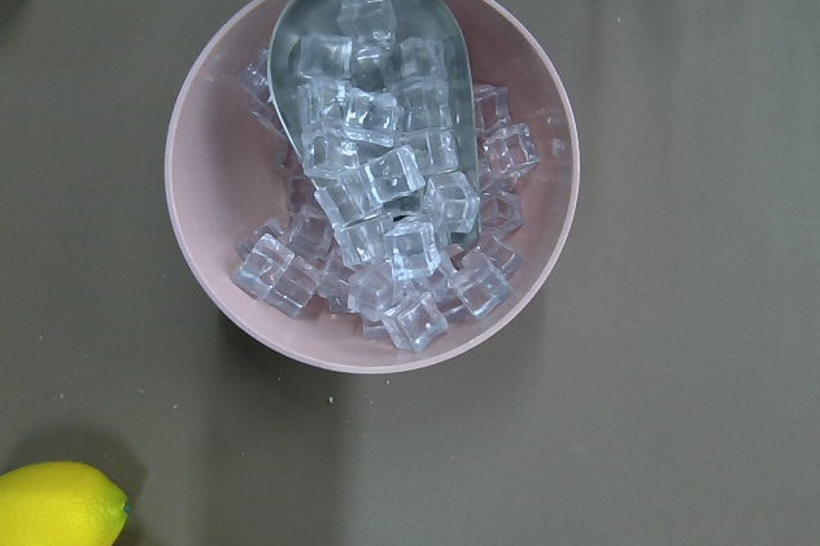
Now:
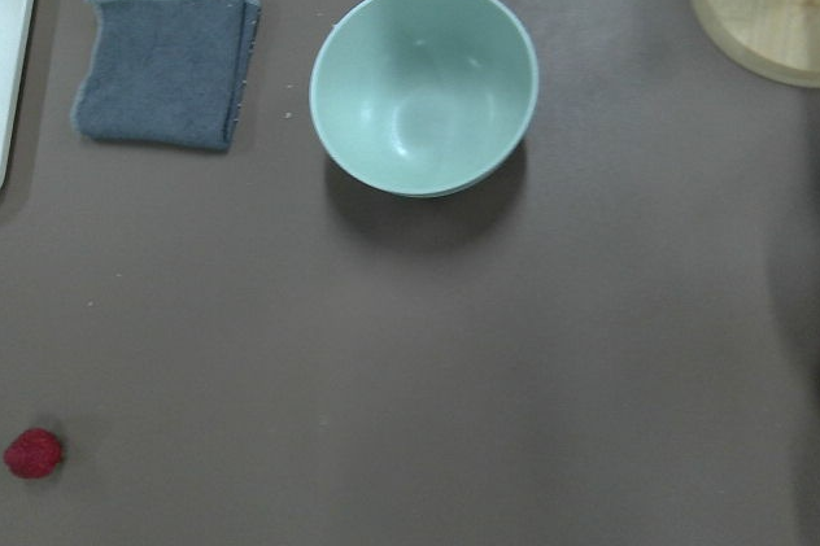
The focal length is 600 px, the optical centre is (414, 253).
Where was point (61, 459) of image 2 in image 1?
out of view
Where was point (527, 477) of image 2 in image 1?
[2, 264]
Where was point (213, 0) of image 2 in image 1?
out of view
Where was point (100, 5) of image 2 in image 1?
out of view
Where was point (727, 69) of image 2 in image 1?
out of view
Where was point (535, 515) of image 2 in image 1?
[5, 296]
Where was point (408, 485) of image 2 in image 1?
out of view
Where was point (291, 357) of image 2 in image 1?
out of view
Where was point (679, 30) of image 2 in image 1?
out of view
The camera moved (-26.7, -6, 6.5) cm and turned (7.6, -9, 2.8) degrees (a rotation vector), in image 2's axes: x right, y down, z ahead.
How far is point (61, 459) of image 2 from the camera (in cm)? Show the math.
Same point in image 1: out of view, so can't triangulate
Depth: about 40.6 cm
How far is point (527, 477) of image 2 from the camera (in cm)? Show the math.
Same point in image 1: (2, 264)
Lens distortion: small
Corrected for the turn = (2, 264) rotated by (-7.6, 9, -2.8) degrees = (127, 356)
Disparity in x = 127 - 527 = -400 px
Pixels from centre = 127 - 414 = -287 px
Depth = (focal length * move right - pixels from centre * move ahead) / disparity = (600 * (-26.7) - (-287) * 6.5) / (-400) = (-16020 - (-1865.5)) / (-400) = -14154.5 / (-400) = 35.4 cm
